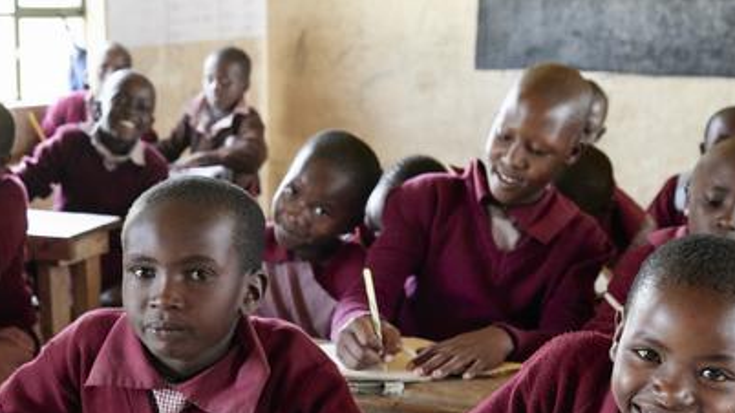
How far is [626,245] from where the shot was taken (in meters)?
3.29

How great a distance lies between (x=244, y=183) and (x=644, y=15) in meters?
2.79

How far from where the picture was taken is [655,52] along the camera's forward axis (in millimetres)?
6444

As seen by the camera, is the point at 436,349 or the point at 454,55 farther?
the point at 454,55

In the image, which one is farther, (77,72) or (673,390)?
(77,72)

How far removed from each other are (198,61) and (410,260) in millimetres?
4345

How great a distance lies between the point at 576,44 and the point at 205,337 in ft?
18.0

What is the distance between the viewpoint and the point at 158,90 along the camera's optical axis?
610 centimetres

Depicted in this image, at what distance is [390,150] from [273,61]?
104 cm

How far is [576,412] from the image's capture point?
4.50 ft

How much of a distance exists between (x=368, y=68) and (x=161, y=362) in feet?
19.3

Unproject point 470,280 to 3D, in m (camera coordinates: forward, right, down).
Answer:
(2.36, 0.22, 0.16)

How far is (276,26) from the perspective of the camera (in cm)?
742

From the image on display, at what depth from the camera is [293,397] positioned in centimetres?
146

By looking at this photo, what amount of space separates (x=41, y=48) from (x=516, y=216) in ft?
12.6

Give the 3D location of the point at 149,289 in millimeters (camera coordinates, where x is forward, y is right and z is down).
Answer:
(1461, -298, 113)

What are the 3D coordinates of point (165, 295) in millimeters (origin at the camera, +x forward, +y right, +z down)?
(1447, -272, 119)

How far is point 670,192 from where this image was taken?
363 centimetres

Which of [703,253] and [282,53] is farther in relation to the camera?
[282,53]

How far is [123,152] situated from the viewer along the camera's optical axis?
395 cm

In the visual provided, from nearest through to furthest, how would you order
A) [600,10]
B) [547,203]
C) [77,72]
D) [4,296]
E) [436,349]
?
[436,349], [547,203], [4,296], [77,72], [600,10]

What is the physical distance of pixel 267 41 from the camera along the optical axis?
24.4 ft

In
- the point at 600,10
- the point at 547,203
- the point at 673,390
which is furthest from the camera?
the point at 600,10
